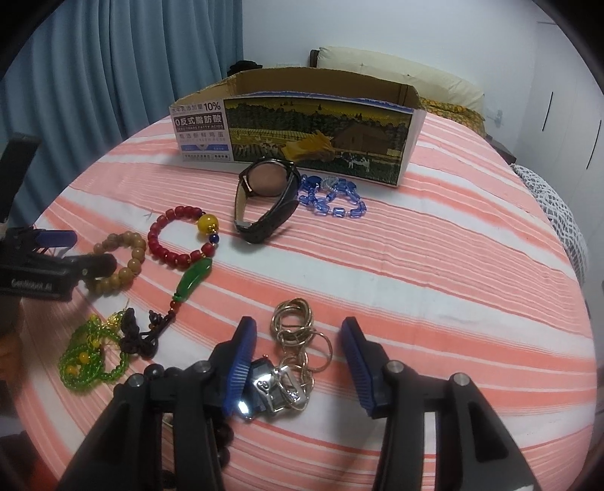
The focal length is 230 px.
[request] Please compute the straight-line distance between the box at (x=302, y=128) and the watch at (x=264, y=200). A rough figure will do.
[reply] Approximately 76mm
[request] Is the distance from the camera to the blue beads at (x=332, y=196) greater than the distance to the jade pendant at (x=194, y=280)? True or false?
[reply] True
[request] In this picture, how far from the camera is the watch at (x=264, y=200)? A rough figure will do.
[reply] Approximately 187mm
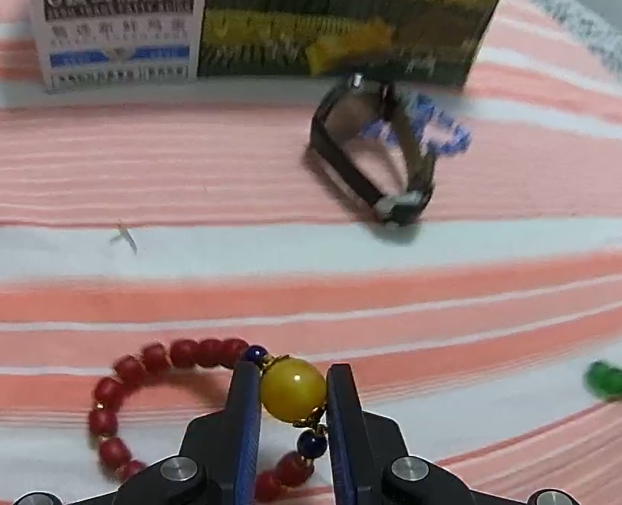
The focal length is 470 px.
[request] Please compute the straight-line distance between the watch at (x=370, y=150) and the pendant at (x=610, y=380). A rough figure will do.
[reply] Approximately 153mm
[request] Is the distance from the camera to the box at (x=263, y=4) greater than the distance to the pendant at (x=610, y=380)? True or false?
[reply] True
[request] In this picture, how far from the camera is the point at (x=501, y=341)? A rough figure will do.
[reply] Approximately 172mm
